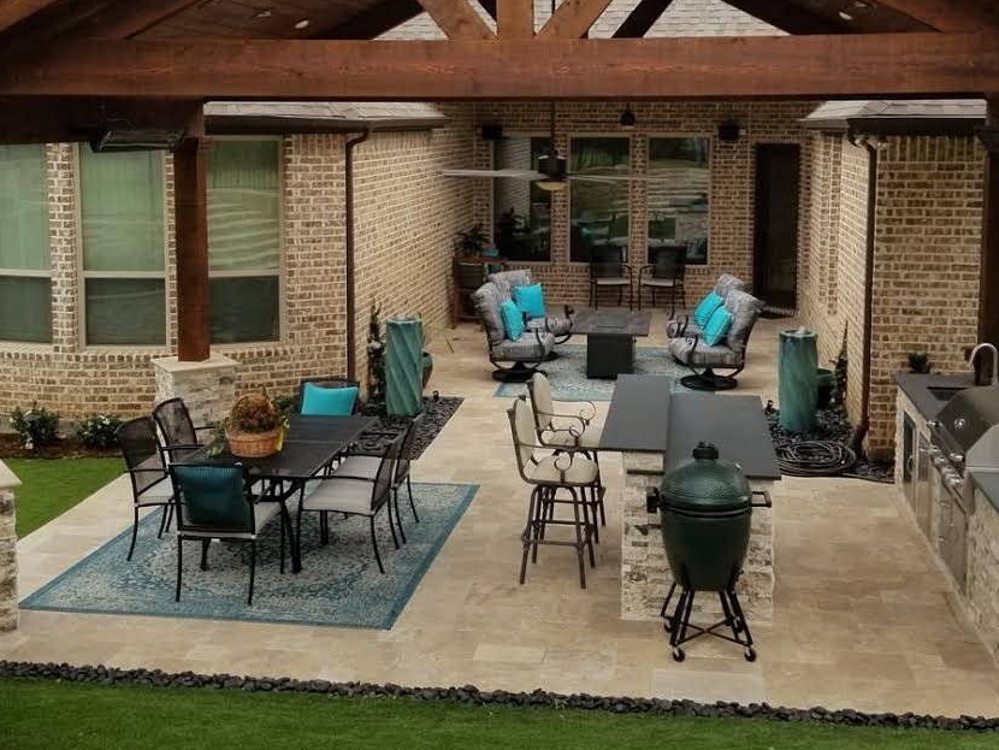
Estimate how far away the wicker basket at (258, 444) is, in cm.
762.1
